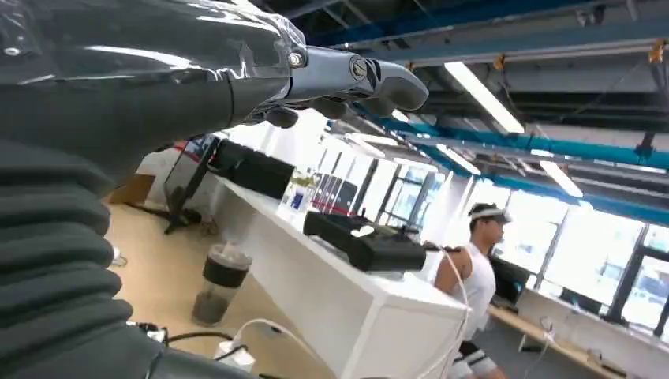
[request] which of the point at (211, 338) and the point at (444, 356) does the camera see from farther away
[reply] As for the point at (211, 338) and the point at (444, 356), the farther away is the point at (211, 338).
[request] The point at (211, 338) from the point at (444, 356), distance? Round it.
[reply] The distance of the point at (211, 338) from the point at (444, 356) is about 16 inches.
